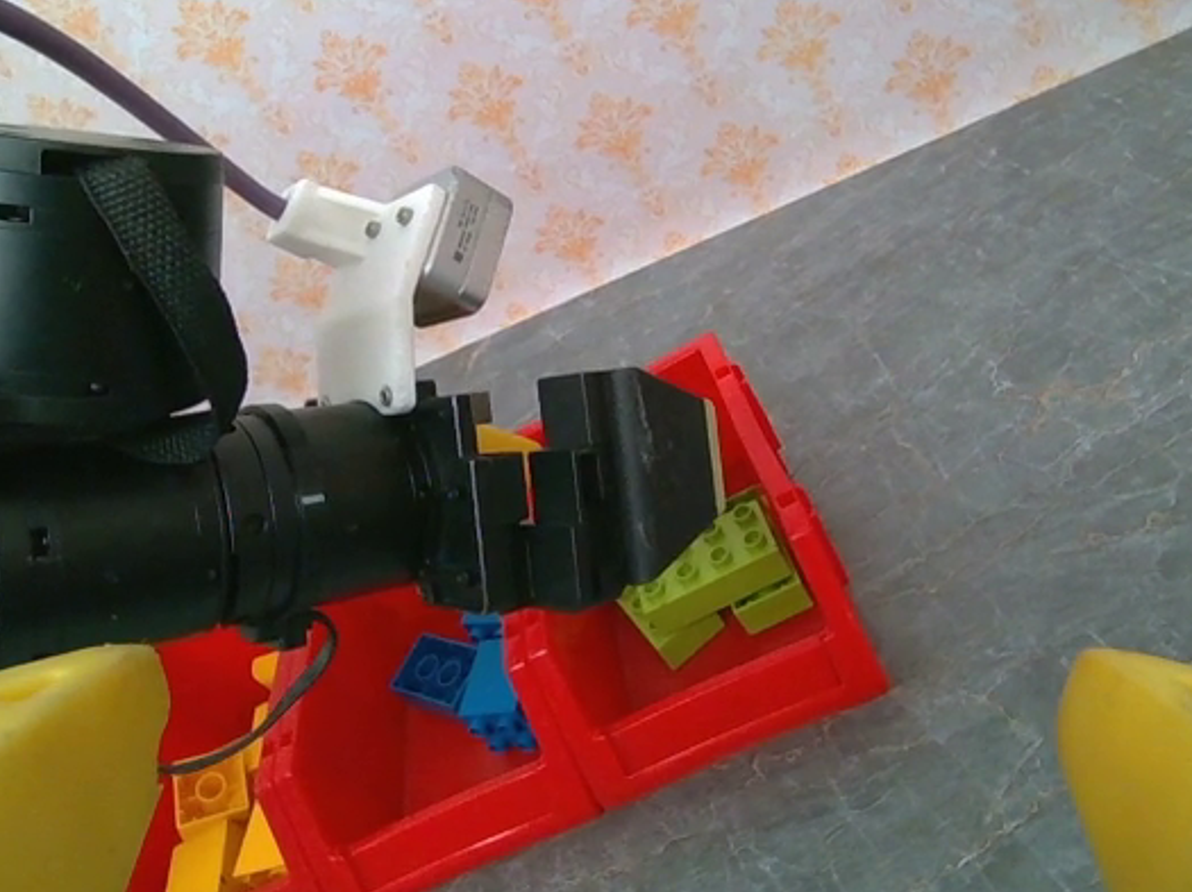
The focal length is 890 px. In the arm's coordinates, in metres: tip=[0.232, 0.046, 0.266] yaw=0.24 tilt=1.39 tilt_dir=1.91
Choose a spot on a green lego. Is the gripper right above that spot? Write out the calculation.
Green lego: pixel (732, 559)
Where the gripper would land: below the image
Offset right in the image ≈ -0.057 m
Offset up in the image ≈ 0.193 m
Image right, in the arm's axes = (cos(yaw), sin(yaw)) = (cos(0.24), sin(0.24)) = (0.971, 0.238)
Image up, in the arm's axes = (-sin(yaw), cos(yaw)) = (-0.238, 0.971)
Move = offset right × image right + offset up × image up = -0.057 × (0.971, 0.238) + 0.193 × (-0.238, 0.971) = (-0.101, 0.174) m
Goal = tip + move = (0.232, 0.046) + (-0.101, 0.174) = (0.131, 0.220) m
Length of the move = √((-0.101)² + 0.174²) = 0.201 m
Lined up (within 0.02 m)? 0.201 ≥ 0.02, so no
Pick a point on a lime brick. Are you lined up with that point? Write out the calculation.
Lime brick: pixel (677, 643)
Where the gripper would land: below the image
Offset right in the image ≈ -0.095 m
Offset up in the image ≈ 0.180 m
Image right, in the arm's axes = (cos(yaw), sin(yaw)) = (cos(0.24), sin(0.24)) = (0.971, 0.238)
Image up, in the arm's axes = (-sin(yaw), cos(yaw)) = (-0.238, 0.971)
Move = offset right × image right + offset up × image up = -0.095 × (0.971, 0.238) + 0.180 × (-0.238, 0.971) = (-0.135, 0.152) m
Goal = tip + move = (0.232, 0.046) + (-0.135, 0.152) = (0.097, 0.198) m
Length of the move = √((-0.135)² + 0.152²) = 0.203 m
Lined up (within 0.02 m)? 0.203 ≥ 0.02, so no
